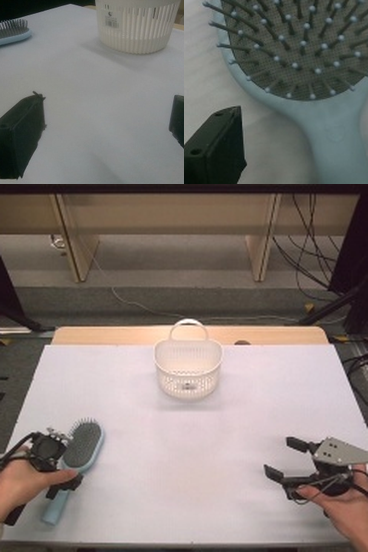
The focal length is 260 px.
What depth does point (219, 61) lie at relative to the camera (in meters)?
0.13

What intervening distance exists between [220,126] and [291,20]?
40 millimetres

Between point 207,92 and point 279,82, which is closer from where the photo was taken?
point 279,82

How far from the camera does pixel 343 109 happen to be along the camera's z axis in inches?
3.53

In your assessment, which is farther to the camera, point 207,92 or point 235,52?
point 207,92

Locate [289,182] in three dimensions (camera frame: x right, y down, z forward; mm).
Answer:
(6, 41, 118)

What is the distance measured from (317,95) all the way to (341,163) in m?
0.03

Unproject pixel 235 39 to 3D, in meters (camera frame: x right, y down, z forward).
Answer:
(-0.014, -0.018, 0.092)

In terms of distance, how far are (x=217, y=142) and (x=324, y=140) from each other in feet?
0.12

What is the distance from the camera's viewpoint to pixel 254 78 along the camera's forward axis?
8.6cm

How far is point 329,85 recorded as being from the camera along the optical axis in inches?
3.51

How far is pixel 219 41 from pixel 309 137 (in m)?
0.05

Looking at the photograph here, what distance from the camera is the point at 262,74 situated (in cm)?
8.9

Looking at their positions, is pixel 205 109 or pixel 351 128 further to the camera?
pixel 205 109

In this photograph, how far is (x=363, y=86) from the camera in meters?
0.09

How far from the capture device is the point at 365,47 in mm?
89

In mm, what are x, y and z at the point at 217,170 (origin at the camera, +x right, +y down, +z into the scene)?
(-15, 21, 70)

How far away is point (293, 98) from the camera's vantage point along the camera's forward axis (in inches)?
3.60

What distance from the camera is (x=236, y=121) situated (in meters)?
0.09

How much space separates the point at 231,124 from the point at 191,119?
4.9 cm

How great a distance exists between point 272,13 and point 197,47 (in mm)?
51
